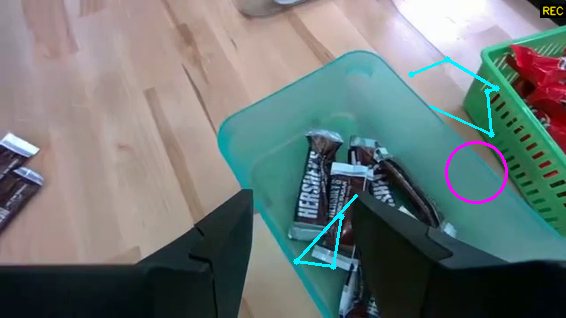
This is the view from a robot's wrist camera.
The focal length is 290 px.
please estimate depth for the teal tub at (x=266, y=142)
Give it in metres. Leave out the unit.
0.238
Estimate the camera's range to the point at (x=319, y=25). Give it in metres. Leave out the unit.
0.298
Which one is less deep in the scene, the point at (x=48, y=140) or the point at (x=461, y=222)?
point at (x=461, y=222)
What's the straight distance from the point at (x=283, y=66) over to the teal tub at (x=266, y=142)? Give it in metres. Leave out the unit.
0.088
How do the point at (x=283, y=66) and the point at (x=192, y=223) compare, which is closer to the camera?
point at (x=192, y=223)
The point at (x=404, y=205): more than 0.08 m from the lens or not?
yes
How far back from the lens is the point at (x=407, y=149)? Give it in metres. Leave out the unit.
0.212
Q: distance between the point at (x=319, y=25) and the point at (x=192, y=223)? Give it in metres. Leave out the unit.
0.230
